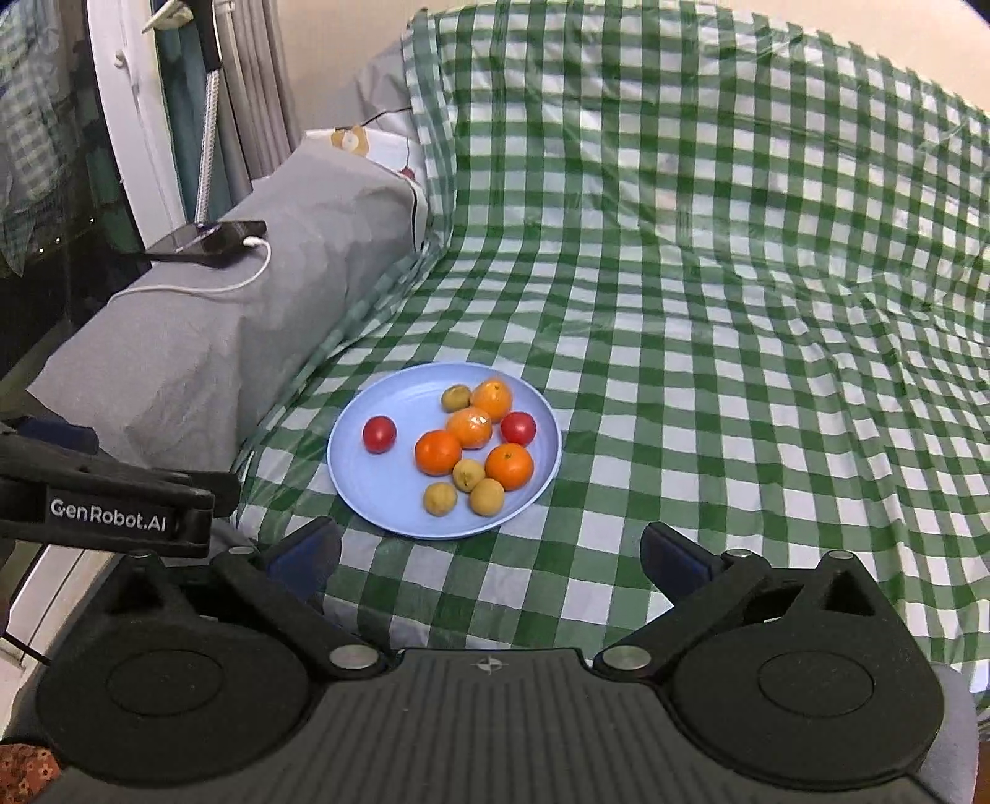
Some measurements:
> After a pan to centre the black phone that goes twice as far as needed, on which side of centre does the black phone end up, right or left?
Right
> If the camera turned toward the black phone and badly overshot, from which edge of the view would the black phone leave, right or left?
Right
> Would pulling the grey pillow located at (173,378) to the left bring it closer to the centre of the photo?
No
